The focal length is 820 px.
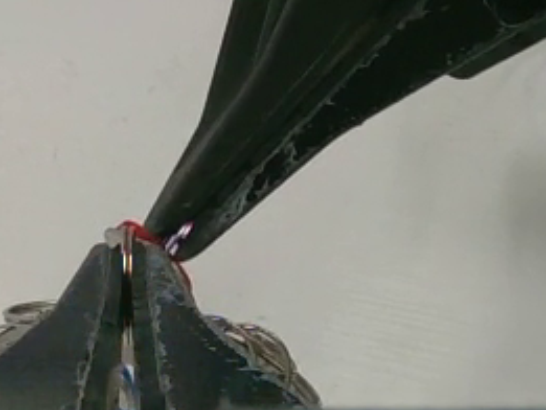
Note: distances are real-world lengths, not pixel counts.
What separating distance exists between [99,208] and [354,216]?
0.544ft

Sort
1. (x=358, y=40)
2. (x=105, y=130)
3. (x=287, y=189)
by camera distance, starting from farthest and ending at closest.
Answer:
(x=105, y=130)
(x=287, y=189)
(x=358, y=40)

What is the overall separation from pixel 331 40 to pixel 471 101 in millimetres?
478

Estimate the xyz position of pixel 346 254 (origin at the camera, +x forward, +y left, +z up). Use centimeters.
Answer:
(51.6, -4.2, -2.9)

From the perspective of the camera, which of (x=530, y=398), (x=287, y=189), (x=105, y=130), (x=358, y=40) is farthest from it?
(x=105, y=130)

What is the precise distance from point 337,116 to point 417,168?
41.6 centimetres

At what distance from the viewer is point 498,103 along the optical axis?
1.959 feet

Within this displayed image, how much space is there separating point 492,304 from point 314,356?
0.106 meters

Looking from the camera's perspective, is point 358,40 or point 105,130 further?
point 105,130

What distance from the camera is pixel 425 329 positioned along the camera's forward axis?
19.06 inches

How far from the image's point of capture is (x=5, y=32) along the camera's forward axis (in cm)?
66.4

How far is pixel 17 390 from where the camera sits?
0.259 feet

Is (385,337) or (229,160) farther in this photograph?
(385,337)

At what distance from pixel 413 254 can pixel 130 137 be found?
0.689 feet

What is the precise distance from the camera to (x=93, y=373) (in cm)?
8.7

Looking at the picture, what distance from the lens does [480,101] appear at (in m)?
0.599

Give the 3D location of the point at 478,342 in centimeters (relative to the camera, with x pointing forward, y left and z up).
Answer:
(47.9, -11.0, -7.4)

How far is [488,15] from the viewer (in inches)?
5.49

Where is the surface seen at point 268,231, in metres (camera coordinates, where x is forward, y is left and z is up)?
(0.528, 0.004, -0.016)

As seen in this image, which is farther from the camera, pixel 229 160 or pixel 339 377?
pixel 339 377

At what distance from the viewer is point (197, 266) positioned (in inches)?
20.10

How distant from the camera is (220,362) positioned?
91 mm

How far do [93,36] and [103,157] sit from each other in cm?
13.9
